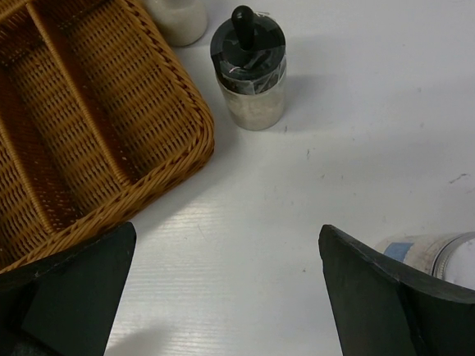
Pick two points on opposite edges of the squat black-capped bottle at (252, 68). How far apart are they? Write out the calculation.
Physical span ~ 5.8 cm
Edge pixels: (214, 68), (285, 68)
Span in pixels = 285 - 214 = 71 px
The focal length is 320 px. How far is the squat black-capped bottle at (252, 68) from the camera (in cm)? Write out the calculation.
Depth = focal length * physical span / span in pixels = 320 * 5.8 / 71 = 26.1 cm
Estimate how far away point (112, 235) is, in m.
0.13
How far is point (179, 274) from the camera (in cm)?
34.4
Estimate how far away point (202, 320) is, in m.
0.33
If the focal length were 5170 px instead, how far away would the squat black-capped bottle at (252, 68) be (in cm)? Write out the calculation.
Depth = focal length * physical span / span in pixels = 5170 * 5.8 / 71 = 422.3 cm
